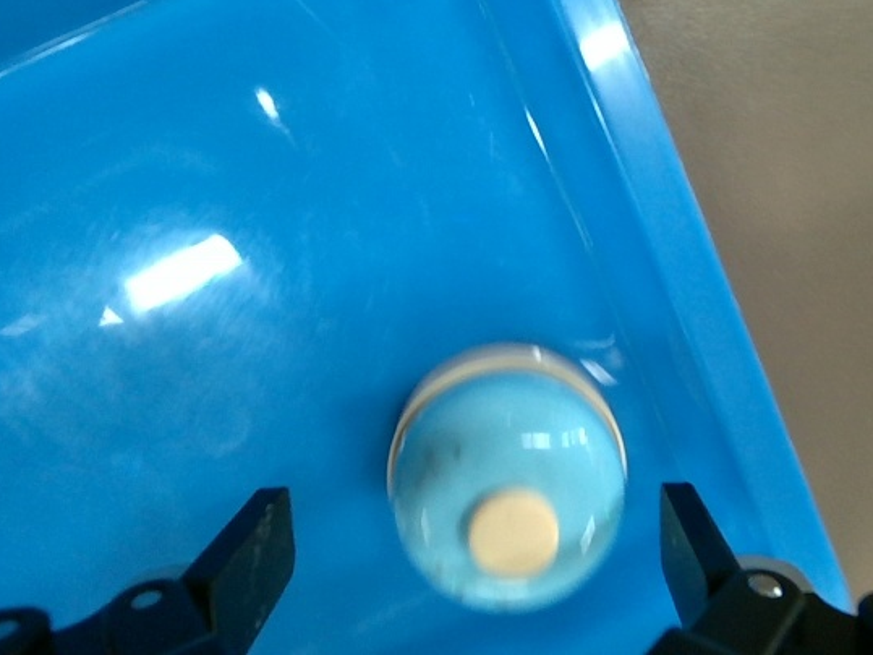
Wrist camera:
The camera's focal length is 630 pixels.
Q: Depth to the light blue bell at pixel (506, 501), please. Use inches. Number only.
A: 5.7
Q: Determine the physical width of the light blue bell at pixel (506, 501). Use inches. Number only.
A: 2.3
